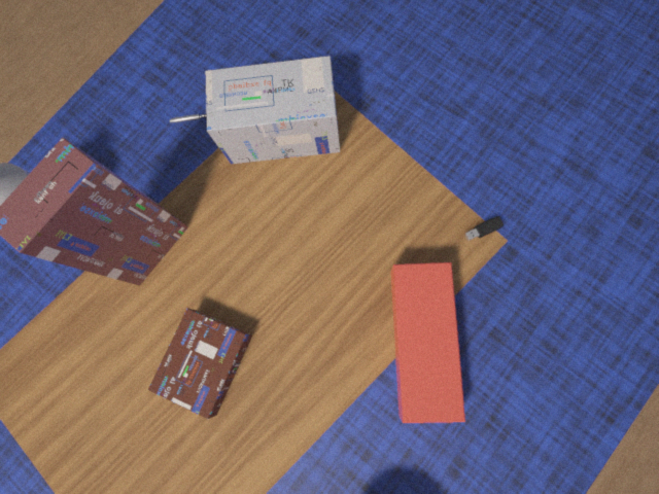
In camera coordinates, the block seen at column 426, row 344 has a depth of 42.1 centimeters.
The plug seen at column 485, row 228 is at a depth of 47.3 centimeters.
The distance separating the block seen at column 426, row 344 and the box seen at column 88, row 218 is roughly 31.1 centimeters.
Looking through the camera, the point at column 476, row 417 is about 44.5 centimeters away.
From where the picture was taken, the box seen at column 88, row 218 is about 36.1 centimeters away.
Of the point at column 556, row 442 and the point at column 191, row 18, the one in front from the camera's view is the point at column 556, row 442.
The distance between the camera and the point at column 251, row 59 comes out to 55.1 centimeters.
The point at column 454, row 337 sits 42.1 centimeters from the camera.
